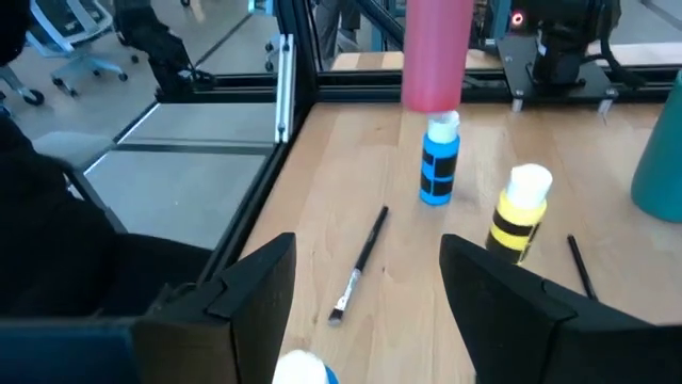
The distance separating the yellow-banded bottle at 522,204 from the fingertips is 18.5 cm.
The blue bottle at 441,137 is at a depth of 31.4 cm.
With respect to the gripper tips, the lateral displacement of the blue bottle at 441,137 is 8.1 cm right.
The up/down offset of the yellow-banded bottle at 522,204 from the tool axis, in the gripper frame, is 4.2 cm down.
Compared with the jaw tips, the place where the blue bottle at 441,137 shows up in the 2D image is higher.
